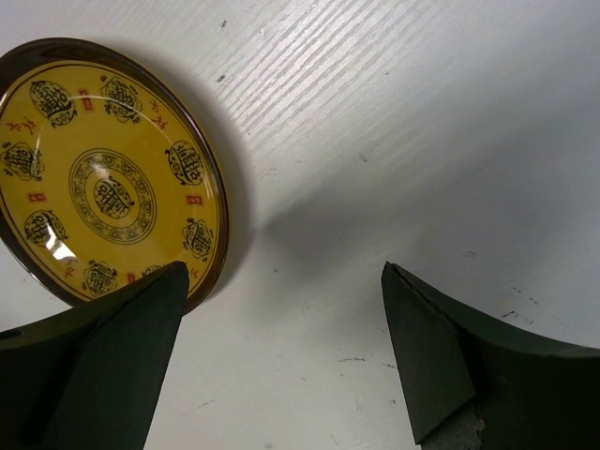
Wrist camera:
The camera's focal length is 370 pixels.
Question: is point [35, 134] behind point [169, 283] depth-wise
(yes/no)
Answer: yes

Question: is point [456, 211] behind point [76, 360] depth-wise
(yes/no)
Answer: yes

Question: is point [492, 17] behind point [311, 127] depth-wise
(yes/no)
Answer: no

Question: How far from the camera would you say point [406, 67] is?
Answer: 145 mm

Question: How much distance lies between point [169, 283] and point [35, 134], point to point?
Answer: 137 mm

